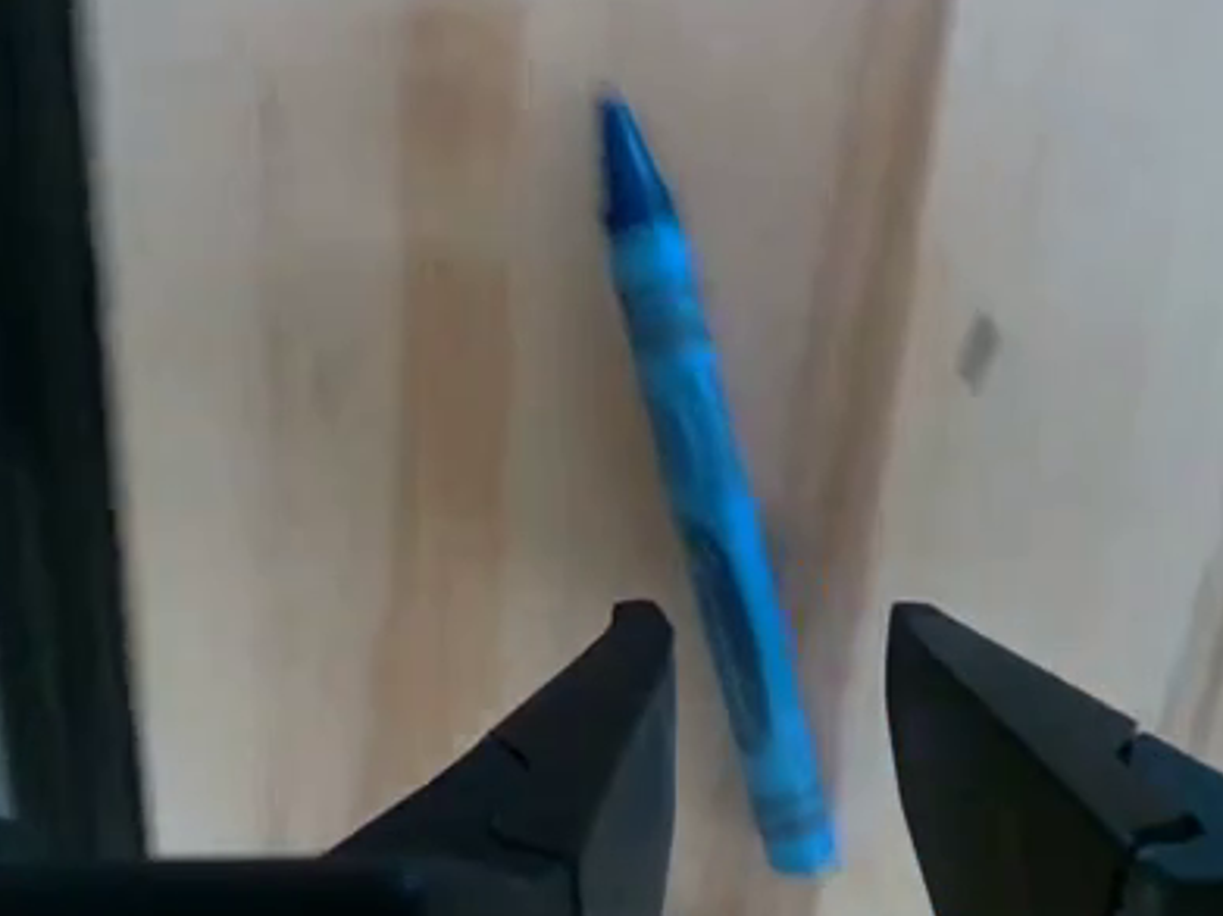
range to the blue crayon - 115 mm
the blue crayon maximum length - 96 mm
